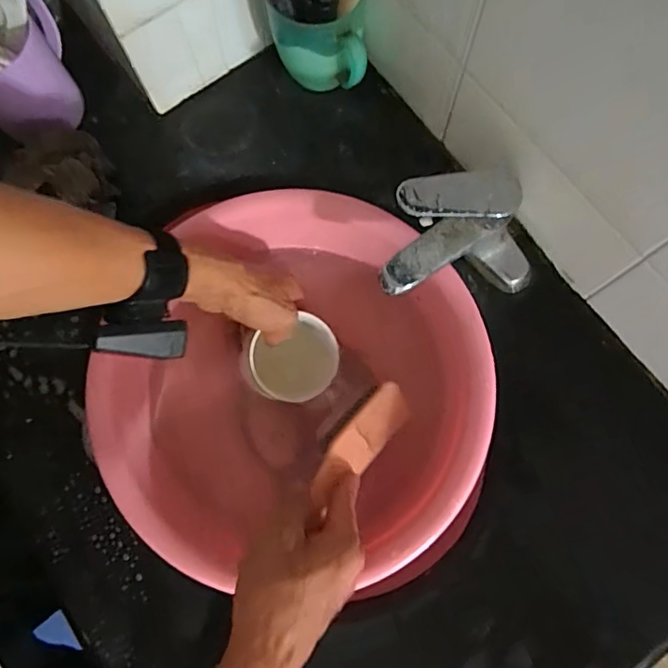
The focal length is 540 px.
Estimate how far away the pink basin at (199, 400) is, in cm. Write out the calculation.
Opposite edges: (85, 390), (495, 390)
True size ≈ 39.3 cm
Size in pixels = 495 - 85 = 410 px
Depth = focal length * true size / size in pixels = 540 * 39.3 / 410 = 51.8 cm
